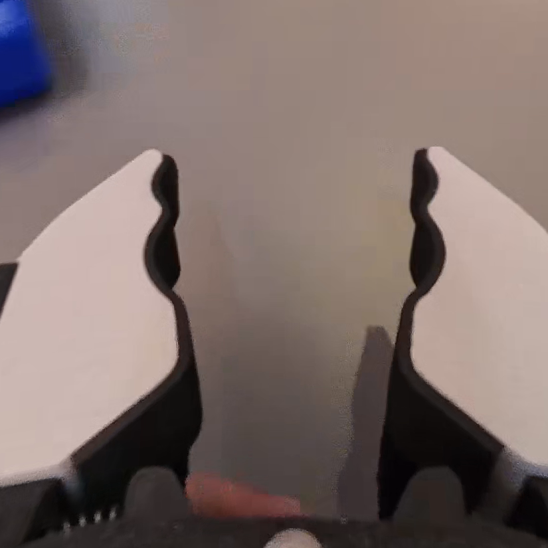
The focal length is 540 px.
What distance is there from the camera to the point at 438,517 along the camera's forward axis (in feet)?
0.20

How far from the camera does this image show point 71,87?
22.9 cm

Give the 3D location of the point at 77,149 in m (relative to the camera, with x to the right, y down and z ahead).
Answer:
(-0.079, -0.053, 0.217)

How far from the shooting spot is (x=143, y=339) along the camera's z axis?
0.260ft

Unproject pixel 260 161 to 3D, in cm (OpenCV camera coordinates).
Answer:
(-0.5, -4.7, 21.1)

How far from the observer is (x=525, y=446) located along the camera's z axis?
6.5cm

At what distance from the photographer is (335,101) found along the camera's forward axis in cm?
22.0

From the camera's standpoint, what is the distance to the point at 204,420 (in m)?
0.18

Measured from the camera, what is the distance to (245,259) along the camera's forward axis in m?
0.20

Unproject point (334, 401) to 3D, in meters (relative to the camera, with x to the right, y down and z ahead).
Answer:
(0.020, 0.038, 0.176)

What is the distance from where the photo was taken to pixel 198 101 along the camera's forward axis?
22.3cm

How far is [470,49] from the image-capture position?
0.23m
